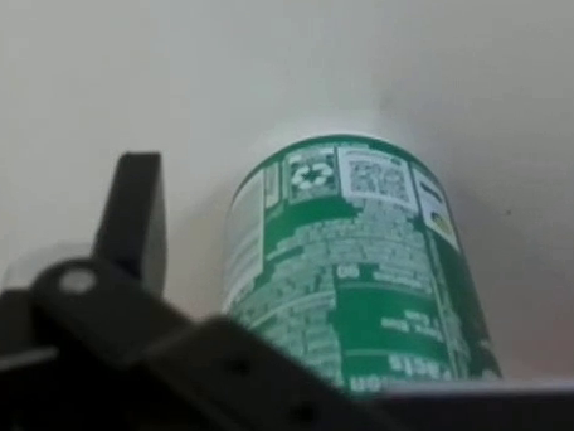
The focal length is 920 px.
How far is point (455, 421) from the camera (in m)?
0.09
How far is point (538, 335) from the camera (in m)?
0.26
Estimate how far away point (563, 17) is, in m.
0.21
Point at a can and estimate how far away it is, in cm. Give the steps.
Pixel: (356, 252)
Opposite edges: (223, 275), (462, 251)
Size in pixels = √((462 - 223)² + (275 - 251)²) = 240 px
True size ≈ 5.2 cm
Distance = focal length · true size / size in pixels = 920 · 5.2 / 240 = 19.9 cm
